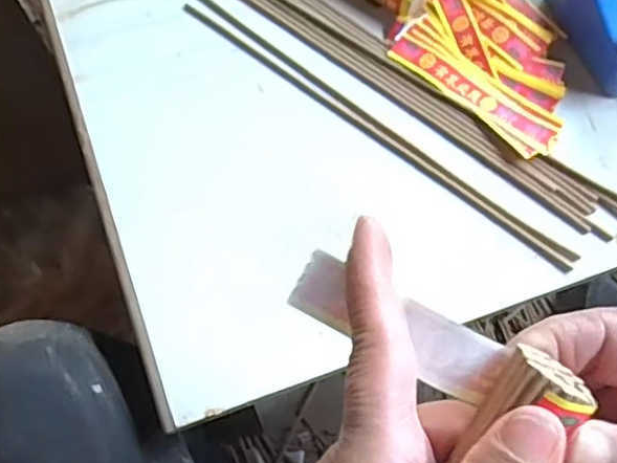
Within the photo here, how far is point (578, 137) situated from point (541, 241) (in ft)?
0.261

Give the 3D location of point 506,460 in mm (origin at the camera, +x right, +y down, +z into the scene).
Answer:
(51, 60, 172)

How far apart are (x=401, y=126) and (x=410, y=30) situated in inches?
2.79

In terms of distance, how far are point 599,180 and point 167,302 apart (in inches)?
10.87

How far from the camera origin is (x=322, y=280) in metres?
0.217

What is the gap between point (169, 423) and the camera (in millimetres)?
379

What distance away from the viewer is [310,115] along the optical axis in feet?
1.526

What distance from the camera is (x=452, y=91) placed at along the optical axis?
18.11 inches

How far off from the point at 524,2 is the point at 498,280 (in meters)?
0.207

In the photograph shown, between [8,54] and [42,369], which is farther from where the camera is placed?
[8,54]

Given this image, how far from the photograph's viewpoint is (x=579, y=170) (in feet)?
1.430

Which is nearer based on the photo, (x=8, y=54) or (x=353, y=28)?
(x=353, y=28)

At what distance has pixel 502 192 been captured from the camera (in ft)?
1.414

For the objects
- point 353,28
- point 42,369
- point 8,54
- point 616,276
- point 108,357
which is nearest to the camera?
point 42,369

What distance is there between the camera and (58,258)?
0.799m

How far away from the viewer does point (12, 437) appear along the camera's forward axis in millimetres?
360

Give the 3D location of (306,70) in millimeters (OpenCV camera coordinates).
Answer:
(0, -106, 480)

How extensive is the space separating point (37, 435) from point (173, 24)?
11.44 inches

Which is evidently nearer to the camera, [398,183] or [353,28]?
[398,183]

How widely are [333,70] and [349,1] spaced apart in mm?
61

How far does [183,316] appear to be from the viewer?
408 mm

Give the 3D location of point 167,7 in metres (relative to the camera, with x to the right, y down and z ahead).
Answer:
(-0.098, -0.155, 0.511)

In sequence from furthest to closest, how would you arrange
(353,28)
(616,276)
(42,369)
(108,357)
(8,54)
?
1. (616,276)
2. (8,54)
3. (353,28)
4. (108,357)
5. (42,369)
